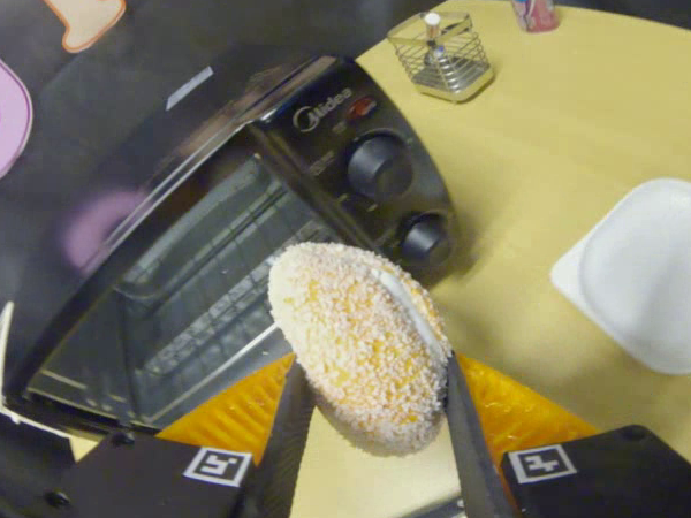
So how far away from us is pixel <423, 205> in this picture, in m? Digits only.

0.203

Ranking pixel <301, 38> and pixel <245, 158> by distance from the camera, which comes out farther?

pixel <301, 38>

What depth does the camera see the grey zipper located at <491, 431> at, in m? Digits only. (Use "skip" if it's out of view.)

skip

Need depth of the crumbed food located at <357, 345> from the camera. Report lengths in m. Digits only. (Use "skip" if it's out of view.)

0.120

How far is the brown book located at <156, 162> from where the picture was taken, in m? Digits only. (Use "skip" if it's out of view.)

skip

